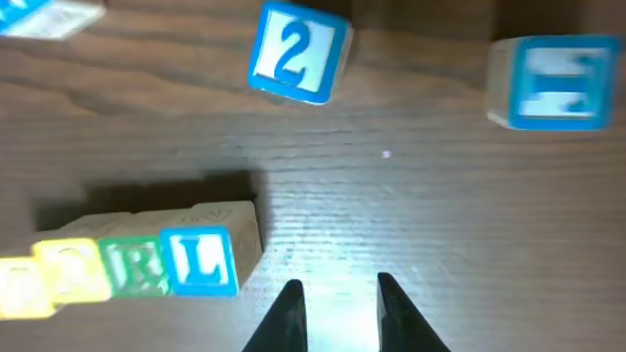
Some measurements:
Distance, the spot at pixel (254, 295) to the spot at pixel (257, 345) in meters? 0.14 m
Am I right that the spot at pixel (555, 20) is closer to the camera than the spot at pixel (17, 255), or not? yes
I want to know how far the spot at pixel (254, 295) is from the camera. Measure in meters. 0.20 m
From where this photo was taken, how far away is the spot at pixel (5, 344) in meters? 0.24 m
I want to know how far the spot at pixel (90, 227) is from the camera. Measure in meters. 0.18 m
